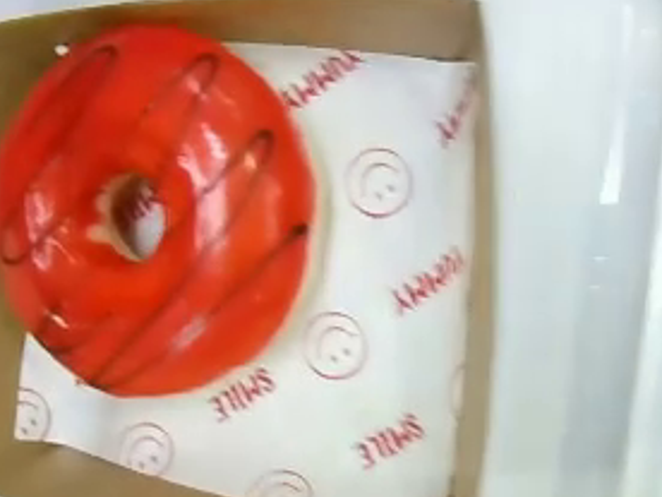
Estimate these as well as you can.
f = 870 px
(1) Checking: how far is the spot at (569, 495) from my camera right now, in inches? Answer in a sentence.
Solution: Seen from the camera, the spot at (569, 495) lies at a depth of 8.4 in.
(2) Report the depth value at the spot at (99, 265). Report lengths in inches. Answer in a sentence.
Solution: The spot at (99, 265) sits 8.4 in from the camera.
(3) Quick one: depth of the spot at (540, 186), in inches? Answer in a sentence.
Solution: The range from the camera to the spot at (540, 186) is 8.4 in.
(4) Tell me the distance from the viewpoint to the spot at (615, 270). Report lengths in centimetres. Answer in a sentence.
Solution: The range from the camera to the spot at (615, 270) is 20.7 cm.
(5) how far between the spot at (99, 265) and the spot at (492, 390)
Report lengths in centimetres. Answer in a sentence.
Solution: The actual distance between the spot at (99, 265) and the spot at (492, 390) is close to 10.5 cm.
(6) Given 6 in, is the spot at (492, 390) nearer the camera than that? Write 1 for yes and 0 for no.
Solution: 0
